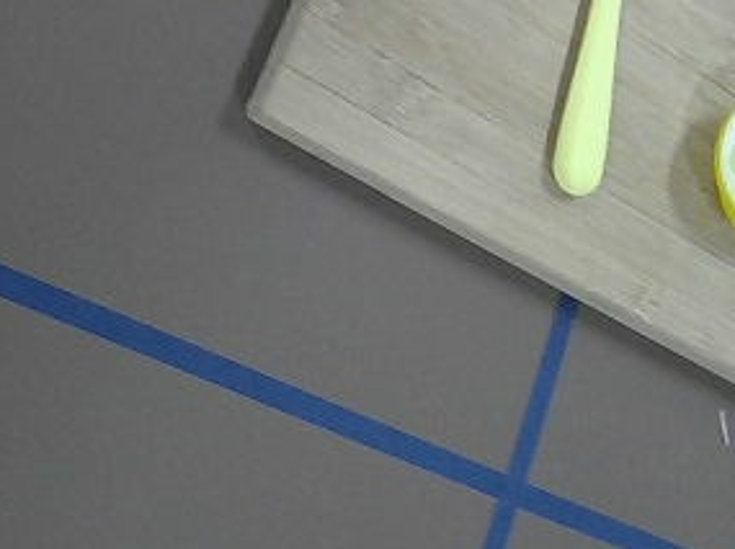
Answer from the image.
farther object (the point at 491,238 | the point at 52,158) ... point at 491,238
the point at 119,32 distance to camera (cm) ... 41.4
sensor-to-point at 426,83 distance (cm) ... 45.3
